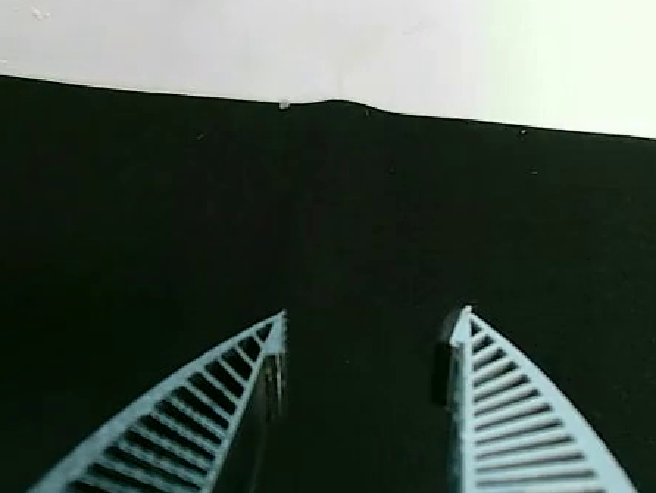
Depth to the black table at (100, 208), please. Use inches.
The black table at (100, 208) sits about 16.3 in away.
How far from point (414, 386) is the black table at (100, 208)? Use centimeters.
I get 21.8 cm.
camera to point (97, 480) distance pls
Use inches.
It's 3.5 in away.
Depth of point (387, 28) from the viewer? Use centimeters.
Maybe 42.3 cm.
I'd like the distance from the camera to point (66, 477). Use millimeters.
Its depth is about 88 mm.
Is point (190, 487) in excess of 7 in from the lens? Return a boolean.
false
